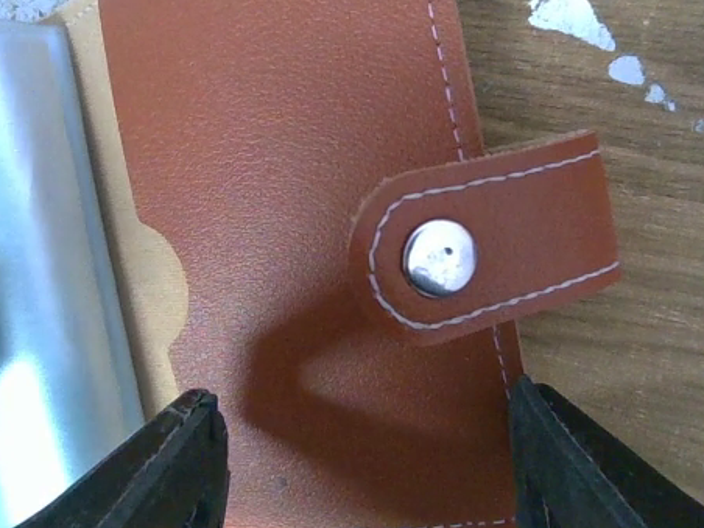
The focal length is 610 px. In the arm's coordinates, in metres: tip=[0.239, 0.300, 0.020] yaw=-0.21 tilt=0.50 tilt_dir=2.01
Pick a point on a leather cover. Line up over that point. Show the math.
Leather cover: pixel (271, 64)
Where the gripper would land: (370, 421)
Offset right in the picture ≈ -0.014 m
Offset up in the picture ≈ 0.056 m
Picture right, in the arm's axes = (cos(yaw), sin(yaw)) = (cos(-0.21), sin(-0.21)) = (0.978, -0.208)
Picture up, in the arm's axes = (-sin(yaw), cos(yaw)) = (0.208, 0.978)
Move = offset right * picture right + offset up * picture up = -0.014 * (0.978, -0.208) + 0.056 * (0.208, 0.978) = (-0.002, 0.058) m
Target = tip + move = (0.239, 0.300) + (-0.002, 0.058) = (0.237, 0.358) m
Distance to move = sqrt((-0.002)^2 + 0.058^2) = 0.058 m
Lined up before the move (within 0.02 m)? 0.058 >= 0.02, so no
